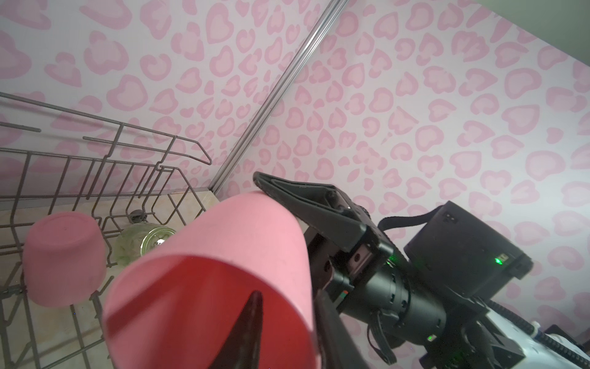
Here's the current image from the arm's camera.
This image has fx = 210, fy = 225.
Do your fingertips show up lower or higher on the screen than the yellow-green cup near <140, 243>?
lower
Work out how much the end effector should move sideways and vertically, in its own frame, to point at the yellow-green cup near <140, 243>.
22.8 centimeters to the left; 13.6 centimeters down
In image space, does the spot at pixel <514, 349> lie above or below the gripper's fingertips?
below
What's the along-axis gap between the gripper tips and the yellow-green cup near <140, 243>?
~19.4 centimeters
